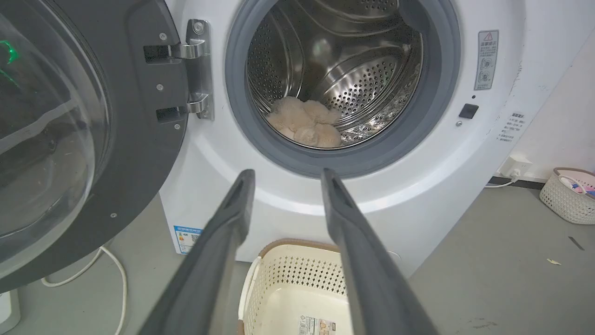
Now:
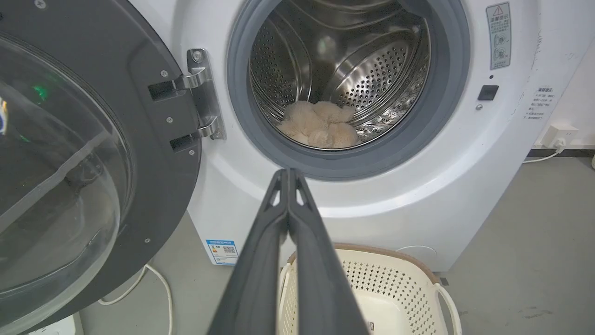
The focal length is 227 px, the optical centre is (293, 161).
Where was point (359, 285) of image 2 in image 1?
[324, 286]
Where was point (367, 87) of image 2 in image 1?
[353, 96]
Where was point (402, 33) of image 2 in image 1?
[393, 49]
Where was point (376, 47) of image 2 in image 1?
[367, 59]
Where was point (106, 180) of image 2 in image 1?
[85, 138]
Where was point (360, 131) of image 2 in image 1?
[343, 136]
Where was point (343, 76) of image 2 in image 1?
[333, 81]
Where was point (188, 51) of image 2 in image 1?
[190, 21]
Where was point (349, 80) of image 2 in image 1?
[338, 86]
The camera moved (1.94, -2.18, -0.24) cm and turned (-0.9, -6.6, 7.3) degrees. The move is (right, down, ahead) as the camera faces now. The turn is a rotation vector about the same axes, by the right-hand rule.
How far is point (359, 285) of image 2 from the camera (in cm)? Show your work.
Match in image 1: (324, 286)
Lens distortion: small
Corrected for the turn = (324, 286) rotated by (0.9, 6.6, -7.3) degrees = (367, 278)
Disparity in x = 367 - 359 = 8 px, too small to triangulate
Depth ≈ 54.5 cm
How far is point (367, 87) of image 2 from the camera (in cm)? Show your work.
Match in image 1: (353, 96)
Lens distortion: small
Corrected for the turn = (353, 96) rotated by (0.9, 6.6, -7.3) degrees = (373, 81)
Disparity in x = 373 - 367 = 6 px, too small to triangulate
Depth ≈ 69.8 cm
